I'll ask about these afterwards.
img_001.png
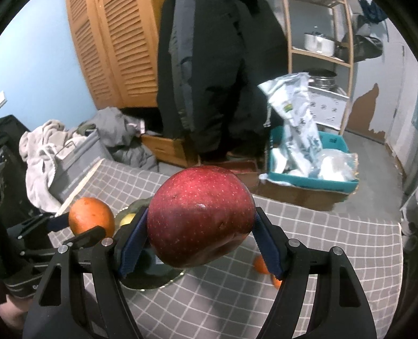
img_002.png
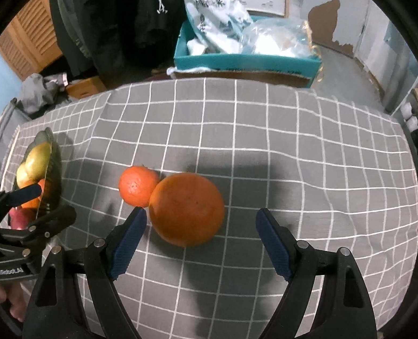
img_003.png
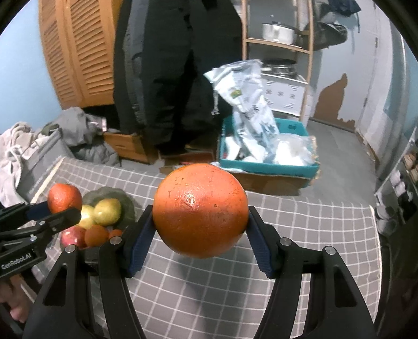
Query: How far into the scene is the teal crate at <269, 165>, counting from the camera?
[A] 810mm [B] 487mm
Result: B
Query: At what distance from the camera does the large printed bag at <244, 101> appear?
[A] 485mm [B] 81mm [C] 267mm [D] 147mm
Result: A
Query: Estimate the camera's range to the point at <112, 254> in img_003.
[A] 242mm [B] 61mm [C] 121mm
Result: B
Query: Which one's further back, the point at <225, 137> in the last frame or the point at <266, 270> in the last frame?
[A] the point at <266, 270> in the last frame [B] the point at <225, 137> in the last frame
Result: B
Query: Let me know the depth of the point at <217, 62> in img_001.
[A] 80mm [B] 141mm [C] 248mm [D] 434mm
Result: D
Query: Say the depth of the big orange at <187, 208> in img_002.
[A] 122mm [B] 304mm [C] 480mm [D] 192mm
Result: A
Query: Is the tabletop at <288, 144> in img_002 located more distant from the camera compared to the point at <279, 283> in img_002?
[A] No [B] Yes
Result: B
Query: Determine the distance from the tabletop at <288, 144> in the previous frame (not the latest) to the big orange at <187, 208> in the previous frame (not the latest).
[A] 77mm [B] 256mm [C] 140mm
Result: C
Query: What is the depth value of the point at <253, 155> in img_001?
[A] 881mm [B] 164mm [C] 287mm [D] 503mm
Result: A
